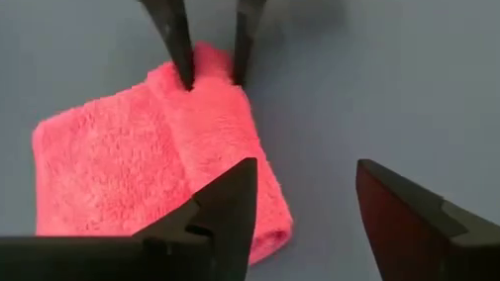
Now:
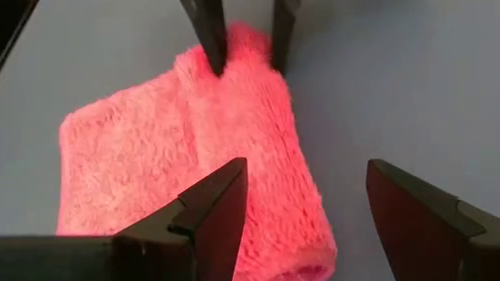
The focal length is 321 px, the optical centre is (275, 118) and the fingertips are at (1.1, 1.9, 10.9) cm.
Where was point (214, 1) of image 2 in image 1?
[184, 26]
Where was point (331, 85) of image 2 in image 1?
[285, 96]
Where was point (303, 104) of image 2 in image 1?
[260, 111]
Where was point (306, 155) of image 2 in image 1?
[266, 153]
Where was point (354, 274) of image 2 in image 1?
[308, 237]
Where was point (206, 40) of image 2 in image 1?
[179, 59]
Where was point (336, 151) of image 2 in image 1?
[294, 149]
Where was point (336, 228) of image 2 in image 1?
[290, 204]
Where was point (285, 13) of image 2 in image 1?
[245, 37]
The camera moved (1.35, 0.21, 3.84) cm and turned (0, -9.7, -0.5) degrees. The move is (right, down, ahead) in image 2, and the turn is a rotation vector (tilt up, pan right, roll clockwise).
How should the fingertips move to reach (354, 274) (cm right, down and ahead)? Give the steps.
Same point in image 1: (308, 237)
Lens distortion: small
Corrected for the turn = (308, 237) rotated by (0, 9.7, 0.5) degrees = (363, 241)
Shift in y = 241 - 274 = -33 px
Pixels from centre = 241 - 118 = 123 px
Depth = (focal length × move down - pixels from centre × move ahead) / shift = (321 × 0.21 - 123 × 3.84) / (-33) = (67.41 - 472.32) / (-33) = -404.91 / (-33) = 12.3 cm
Right of the camera = (x - centre x) × depth / focal length = (354 - 275) × 12.3 / 321 = 3.0 cm
Down from the camera = (y - centre y) × depth / focal length = (274 - 118) × 12.3 / 321 = 6.0 cm
From the fingertips = (right, down, depth) - fingertips = (3.0, 6.0, 12.3) - (1.1, 1.9, 10.9) = (1.9, 4.1, 1.4) cm
If I closed now, would that point be between the fingertips? no
